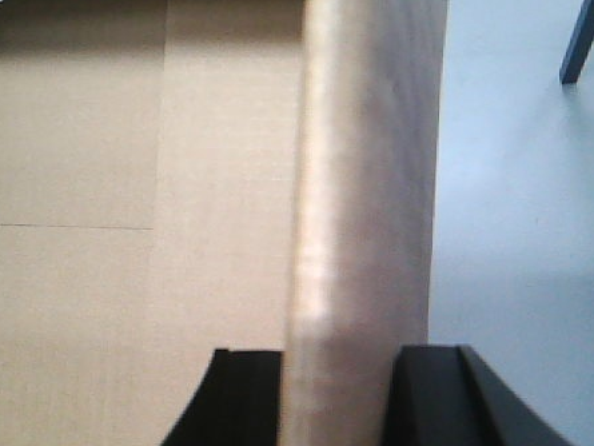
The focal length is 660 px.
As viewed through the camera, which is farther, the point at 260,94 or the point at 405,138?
the point at 260,94

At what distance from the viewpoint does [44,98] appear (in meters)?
0.375

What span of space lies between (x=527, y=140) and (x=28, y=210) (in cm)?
92.9

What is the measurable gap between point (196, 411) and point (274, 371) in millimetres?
14

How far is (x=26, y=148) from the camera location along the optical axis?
1.228ft

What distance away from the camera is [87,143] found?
0.362m

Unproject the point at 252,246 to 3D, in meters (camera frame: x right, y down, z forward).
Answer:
(-0.021, 0.011, 0.325)

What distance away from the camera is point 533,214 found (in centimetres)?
110.1

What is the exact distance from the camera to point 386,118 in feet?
0.304

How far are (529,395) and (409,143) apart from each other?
1041 mm

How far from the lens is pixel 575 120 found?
113.4 centimetres

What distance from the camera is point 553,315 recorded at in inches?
41.99

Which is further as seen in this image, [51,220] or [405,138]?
[51,220]

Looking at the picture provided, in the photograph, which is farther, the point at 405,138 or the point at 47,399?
the point at 47,399

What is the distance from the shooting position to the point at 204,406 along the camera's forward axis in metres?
0.094

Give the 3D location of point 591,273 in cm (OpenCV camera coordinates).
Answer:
(49.0, 8.3, 108.0)

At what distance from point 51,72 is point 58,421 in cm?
18.7

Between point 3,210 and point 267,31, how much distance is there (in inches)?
7.00

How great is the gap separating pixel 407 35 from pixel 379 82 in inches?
0.82

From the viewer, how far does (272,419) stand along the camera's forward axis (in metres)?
0.092

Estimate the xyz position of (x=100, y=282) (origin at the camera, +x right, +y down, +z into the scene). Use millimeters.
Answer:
(-102, 31, 355)
